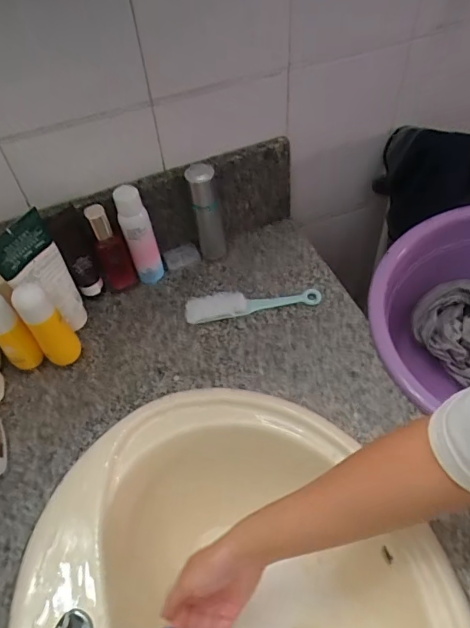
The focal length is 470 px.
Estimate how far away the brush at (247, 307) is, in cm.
71.3
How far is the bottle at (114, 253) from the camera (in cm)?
71.3
